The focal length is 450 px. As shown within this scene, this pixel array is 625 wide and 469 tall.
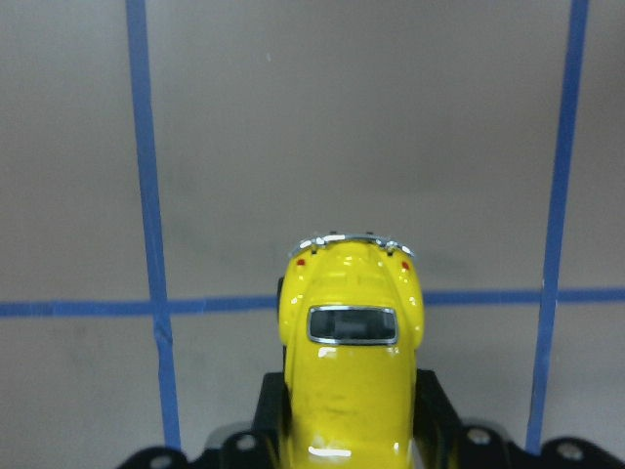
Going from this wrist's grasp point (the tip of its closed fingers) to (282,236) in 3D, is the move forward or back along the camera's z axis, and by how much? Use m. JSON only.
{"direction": "forward", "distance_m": 0.107}

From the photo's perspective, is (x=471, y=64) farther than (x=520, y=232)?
No

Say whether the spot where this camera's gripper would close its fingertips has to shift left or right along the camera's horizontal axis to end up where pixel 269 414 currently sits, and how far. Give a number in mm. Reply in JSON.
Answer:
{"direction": "left", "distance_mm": 24}

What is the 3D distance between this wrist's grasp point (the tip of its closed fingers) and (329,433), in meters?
0.030

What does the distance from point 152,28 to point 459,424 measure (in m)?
0.235

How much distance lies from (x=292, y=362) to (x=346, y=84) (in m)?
0.167

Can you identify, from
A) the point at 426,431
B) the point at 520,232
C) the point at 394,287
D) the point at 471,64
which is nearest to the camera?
the point at 426,431

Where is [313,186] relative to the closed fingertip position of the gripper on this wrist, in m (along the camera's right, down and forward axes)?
(-0.013, -0.086, 0.102)

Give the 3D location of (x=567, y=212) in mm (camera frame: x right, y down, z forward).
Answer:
(151, -11, 273)

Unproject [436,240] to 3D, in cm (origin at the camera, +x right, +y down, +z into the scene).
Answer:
(7.1, 0.6, 27.2)

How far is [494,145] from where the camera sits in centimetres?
26.2

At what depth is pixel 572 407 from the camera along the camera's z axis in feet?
0.987

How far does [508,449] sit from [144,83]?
0.777ft

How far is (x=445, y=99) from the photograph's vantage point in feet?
0.837

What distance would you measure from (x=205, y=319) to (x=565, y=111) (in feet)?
0.805

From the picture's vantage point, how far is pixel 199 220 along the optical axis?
0.262 meters

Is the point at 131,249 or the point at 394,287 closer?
the point at 394,287

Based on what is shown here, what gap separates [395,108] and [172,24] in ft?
0.421

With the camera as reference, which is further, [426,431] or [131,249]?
[131,249]

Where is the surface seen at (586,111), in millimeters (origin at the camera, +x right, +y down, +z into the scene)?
(155, -69, 261)

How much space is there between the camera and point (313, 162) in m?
0.258

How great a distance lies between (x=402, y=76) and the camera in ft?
0.824

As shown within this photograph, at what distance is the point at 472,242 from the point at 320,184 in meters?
0.099

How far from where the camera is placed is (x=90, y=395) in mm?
280

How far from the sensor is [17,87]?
242 mm

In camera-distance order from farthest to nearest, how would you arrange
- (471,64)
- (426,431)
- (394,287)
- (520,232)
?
1. (520,232)
2. (471,64)
3. (394,287)
4. (426,431)

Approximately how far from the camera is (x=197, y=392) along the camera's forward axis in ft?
0.930
